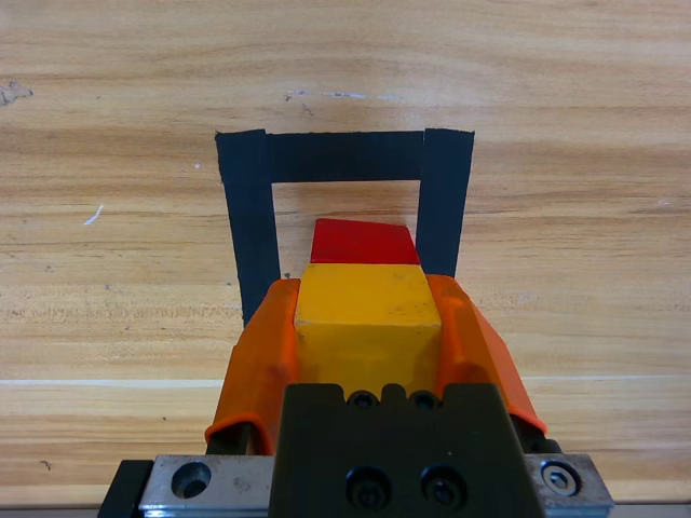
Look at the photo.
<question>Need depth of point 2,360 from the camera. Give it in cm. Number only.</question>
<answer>22.3</answer>
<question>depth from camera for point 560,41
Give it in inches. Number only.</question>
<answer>6.0</answer>
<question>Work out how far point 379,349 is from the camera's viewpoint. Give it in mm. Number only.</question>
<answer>117</answer>
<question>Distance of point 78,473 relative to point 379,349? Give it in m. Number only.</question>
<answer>0.259</answer>
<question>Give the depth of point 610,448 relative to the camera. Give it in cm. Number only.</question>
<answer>25.9</answer>
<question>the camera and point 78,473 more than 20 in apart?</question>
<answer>no</answer>
